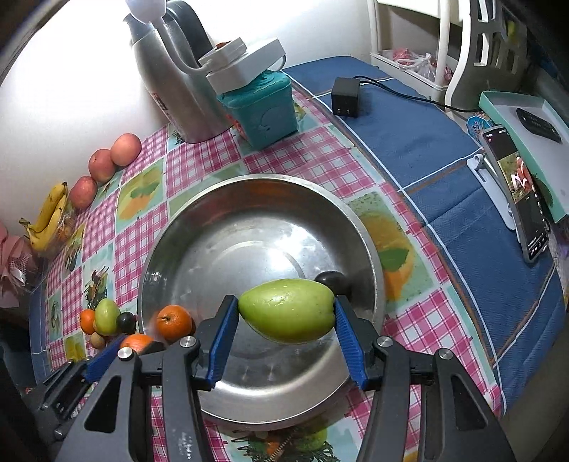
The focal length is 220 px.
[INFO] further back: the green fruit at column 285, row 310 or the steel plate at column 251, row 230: the steel plate
